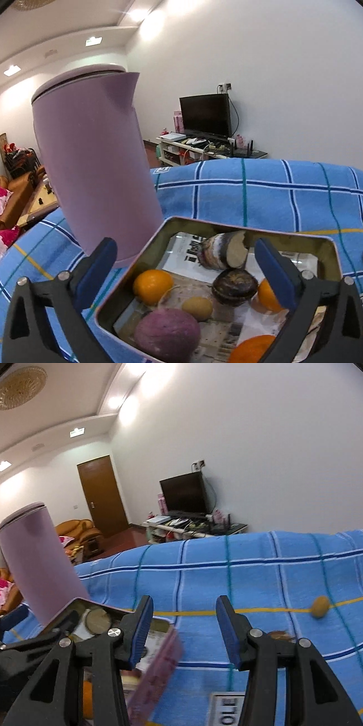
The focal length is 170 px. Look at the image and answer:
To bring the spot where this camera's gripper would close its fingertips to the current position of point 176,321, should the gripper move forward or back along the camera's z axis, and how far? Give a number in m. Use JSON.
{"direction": "back", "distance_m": 0.039}

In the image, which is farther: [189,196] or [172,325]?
[189,196]

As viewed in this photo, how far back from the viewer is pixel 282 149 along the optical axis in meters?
1.283

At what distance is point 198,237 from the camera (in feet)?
0.671

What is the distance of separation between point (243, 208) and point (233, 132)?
1.617 meters

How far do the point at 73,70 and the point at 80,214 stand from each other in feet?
0.475

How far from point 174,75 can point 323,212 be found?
255.4cm

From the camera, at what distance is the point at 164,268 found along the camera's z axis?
183 millimetres

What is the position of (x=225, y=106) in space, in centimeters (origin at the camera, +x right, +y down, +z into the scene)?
(41.5, -72.5, 148.8)

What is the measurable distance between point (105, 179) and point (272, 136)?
151.4 centimetres

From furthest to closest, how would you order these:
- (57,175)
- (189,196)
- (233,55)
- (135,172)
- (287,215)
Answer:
(233,55) > (189,196) > (287,215) > (135,172) > (57,175)

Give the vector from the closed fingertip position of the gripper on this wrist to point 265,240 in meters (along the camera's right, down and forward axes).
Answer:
(0.054, -0.004, -0.030)

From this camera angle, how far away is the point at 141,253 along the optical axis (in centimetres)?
15.2

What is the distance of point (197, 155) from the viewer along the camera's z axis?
179.9 cm

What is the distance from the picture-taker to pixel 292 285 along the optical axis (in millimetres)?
55

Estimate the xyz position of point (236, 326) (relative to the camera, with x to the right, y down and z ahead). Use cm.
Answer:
(5.0, 13.1, 10.8)

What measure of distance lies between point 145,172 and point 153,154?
311.6cm

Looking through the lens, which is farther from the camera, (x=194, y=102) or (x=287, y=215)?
(x=194, y=102)

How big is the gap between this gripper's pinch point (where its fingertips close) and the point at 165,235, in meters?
0.076

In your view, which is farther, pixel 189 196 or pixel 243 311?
pixel 189 196

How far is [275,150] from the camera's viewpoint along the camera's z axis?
1345mm

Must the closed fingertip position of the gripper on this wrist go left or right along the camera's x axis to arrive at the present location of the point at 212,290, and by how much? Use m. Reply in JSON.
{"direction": "right", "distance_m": 0.026}

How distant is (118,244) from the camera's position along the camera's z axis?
18.1 cm

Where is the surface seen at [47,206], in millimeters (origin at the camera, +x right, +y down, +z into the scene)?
(-1059, 178, 1029)

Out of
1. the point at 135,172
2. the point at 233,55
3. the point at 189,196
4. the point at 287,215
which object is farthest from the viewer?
the point at 233,55

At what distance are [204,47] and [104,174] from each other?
2076mm

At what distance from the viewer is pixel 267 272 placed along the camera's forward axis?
81mm
